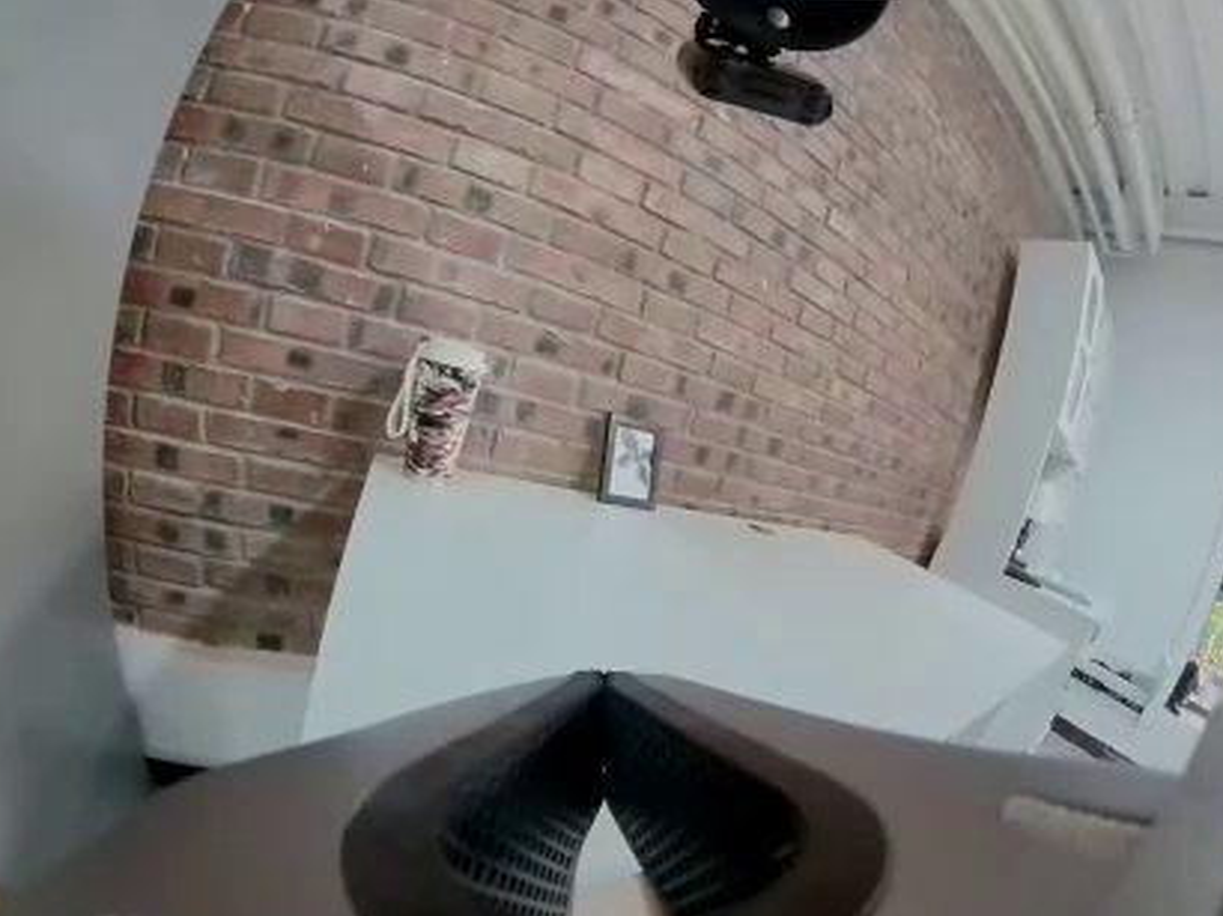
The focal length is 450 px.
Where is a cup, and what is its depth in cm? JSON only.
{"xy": [442, 383], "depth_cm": 52.5}
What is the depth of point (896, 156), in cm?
85.4
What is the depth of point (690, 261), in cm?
73.2
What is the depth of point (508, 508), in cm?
57.6
